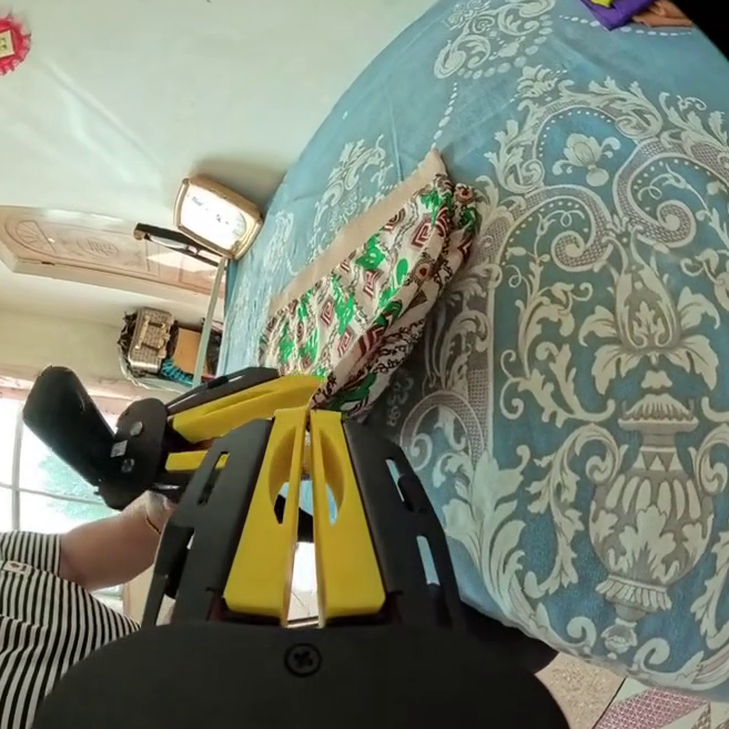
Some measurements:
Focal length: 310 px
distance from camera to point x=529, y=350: 0.243m.
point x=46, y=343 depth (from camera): 2.508m.
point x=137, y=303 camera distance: 2.569m.
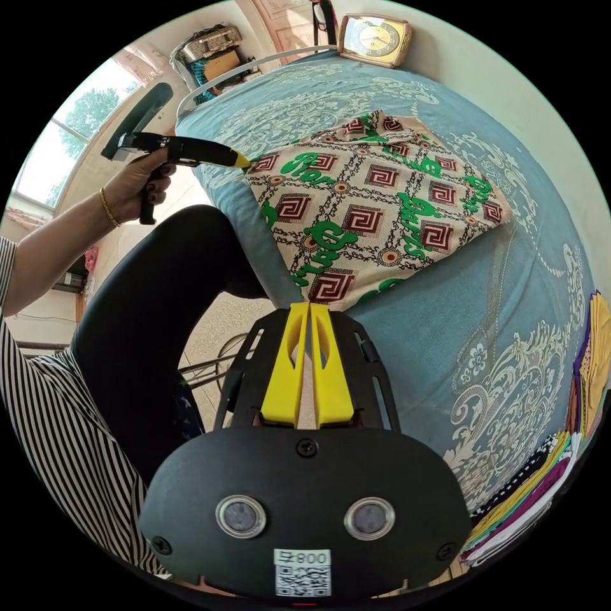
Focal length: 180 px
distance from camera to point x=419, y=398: 0.233m.
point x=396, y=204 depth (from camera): 0.249m.
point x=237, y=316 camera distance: 1.085m.
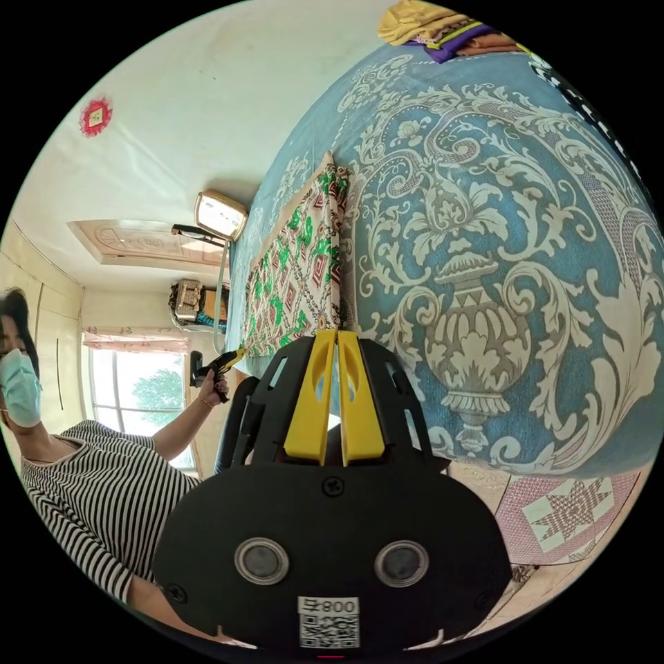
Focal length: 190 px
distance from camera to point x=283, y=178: 0.617m.
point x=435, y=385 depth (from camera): 0.145m.
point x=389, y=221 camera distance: 0.204m.
